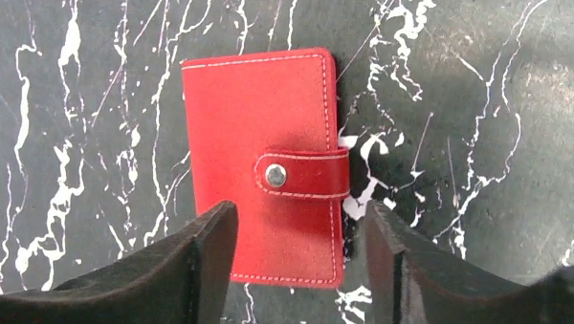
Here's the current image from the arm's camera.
the spot at pixel (x=372, y=92) camera depth (millimeters)	178
estimated depth of the spot at pixel (x=546, y=224) (millimeters)	157
sensor-to-spot at pixel (x=327, y=69) distance (millimeters)	165
the spot at pixel (x=424, y=17) depth from viewpoint (millimeters)	164
farther from lens, the spot at pixel (x=153, y=187) or the spot at pixel (x=299, y=164)	spot at pixel (x=153, y=187)
range the spot at pixel (x=372, y=92) to the spot at pixel (x=153, y=187) (millimeters)	137
the spot at pixel (x=395, y=15) camera distance (millimeters)	168
